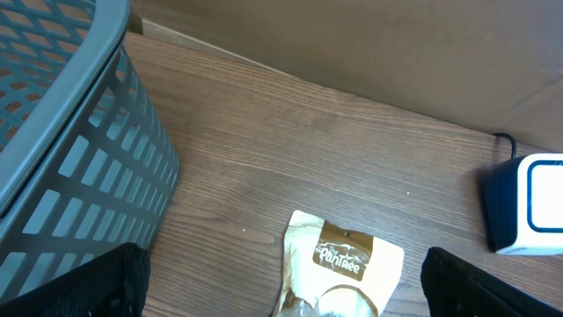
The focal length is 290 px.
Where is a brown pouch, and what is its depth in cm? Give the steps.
Location: (343, 264)
Opposite edges: (283, 263), (398, 279)
Span in pixels = √((398 − 283)² + (279 − 263)²) = 116 px
Actual span ≈ 14.8 cm
Distance from the camera = focal length × actual span / span in pixels = 290 × 14.8 / 116 = 37.0 cm
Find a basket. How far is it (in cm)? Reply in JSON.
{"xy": [89, 157], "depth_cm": 18.6}
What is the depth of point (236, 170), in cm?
42.4
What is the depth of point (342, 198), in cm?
41.1
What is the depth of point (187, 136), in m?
0.443
